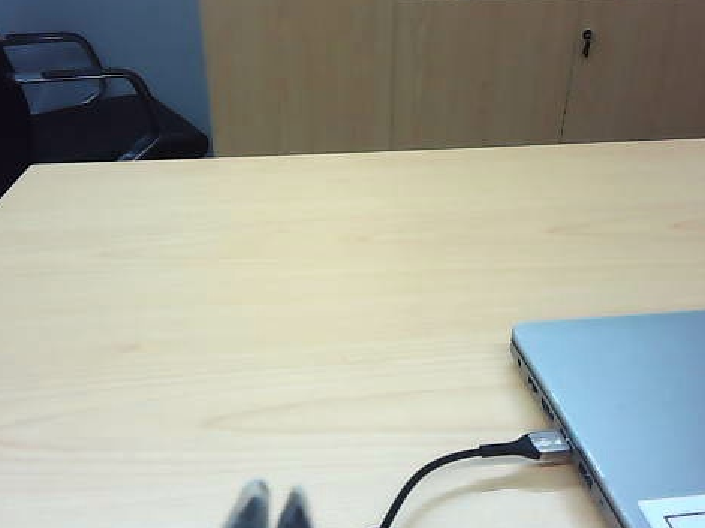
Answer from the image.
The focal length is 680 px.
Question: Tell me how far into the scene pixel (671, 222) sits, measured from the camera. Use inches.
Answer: 22.4 in.

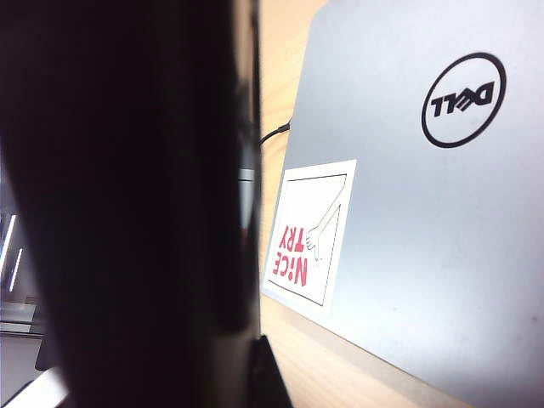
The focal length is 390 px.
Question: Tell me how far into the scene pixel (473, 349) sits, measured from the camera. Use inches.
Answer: 5.3 in.

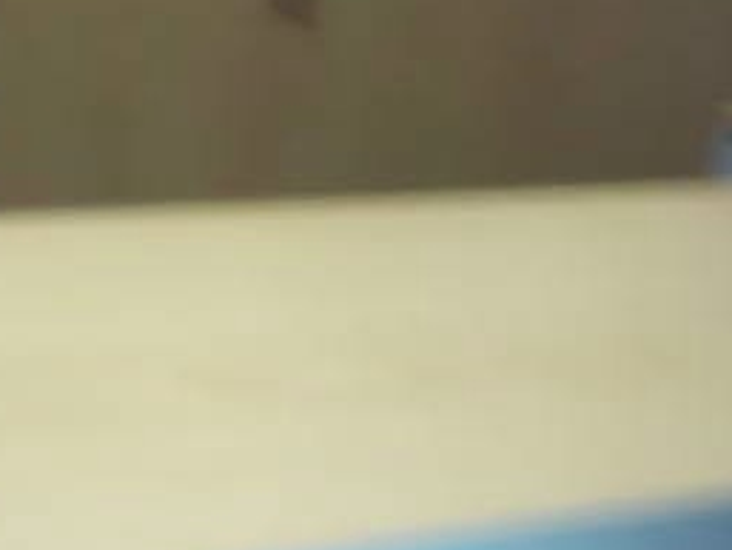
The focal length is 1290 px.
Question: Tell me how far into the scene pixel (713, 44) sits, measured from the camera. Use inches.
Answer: 84.5 in.

